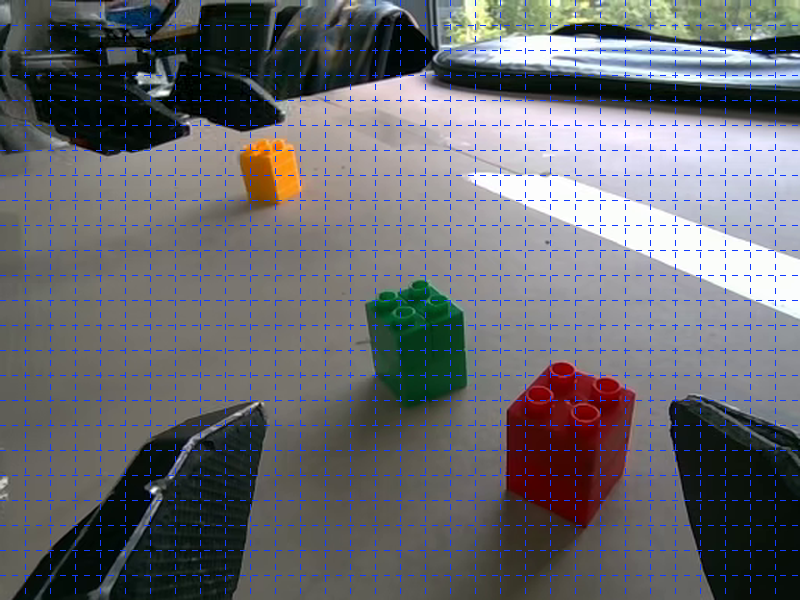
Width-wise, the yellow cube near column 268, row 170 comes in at 4.3cm.
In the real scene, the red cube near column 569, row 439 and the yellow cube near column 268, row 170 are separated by 34.6cm, point to point.
